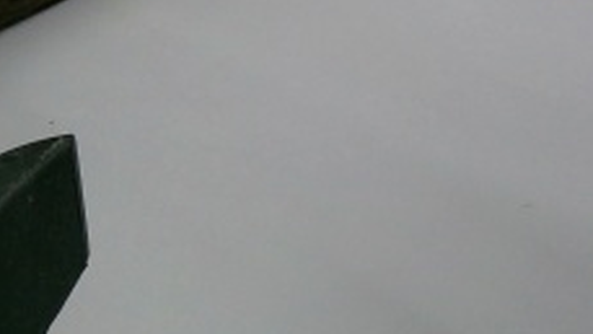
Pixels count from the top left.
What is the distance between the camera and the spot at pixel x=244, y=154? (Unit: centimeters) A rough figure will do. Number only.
32
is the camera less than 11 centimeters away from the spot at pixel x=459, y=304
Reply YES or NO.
NO.
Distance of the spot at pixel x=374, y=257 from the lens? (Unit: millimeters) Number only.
259
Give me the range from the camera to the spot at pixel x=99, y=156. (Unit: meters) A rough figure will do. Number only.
0.33
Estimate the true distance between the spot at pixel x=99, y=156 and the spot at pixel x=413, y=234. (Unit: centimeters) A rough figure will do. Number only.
18
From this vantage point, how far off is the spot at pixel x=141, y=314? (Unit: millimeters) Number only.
252
